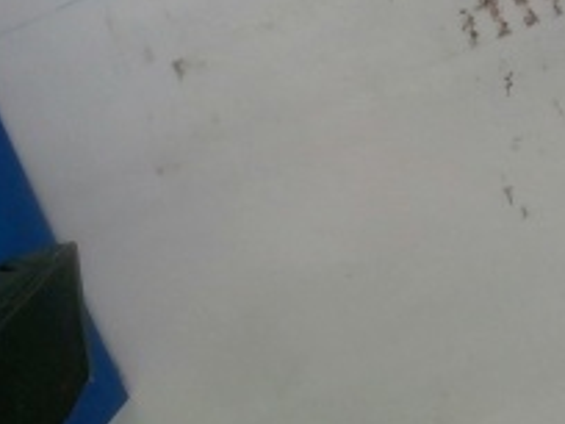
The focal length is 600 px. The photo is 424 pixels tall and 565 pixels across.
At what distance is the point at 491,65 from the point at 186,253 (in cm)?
14.6

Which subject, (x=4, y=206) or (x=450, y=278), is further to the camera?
(x=450, y=278)

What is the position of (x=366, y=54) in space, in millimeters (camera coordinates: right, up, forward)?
(34, 63, 243)

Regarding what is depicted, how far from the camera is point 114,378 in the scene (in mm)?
260

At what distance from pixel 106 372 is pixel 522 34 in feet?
0.720

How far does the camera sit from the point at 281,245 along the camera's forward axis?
25.4 centimetres

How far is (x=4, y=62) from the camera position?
0.253 meters

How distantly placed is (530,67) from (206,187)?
0.457 feet

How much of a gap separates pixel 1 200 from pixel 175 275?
0.245ft

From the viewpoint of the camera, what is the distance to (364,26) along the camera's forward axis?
0.793ft

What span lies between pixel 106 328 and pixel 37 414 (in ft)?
0.618

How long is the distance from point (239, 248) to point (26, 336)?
17.7 centimetres

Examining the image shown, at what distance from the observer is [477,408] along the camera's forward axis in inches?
10.07

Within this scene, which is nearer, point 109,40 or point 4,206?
point 4,206

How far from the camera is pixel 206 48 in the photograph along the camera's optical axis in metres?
0.247

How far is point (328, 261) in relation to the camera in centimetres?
25.3

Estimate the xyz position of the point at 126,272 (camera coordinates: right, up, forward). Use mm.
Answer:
(-67, -26, 259)

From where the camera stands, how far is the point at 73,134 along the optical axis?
0.254m

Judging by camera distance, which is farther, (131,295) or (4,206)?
(131,295)

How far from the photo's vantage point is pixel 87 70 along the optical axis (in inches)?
9.88

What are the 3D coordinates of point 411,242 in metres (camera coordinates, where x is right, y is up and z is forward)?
(0.054, -0.013, 0.250)
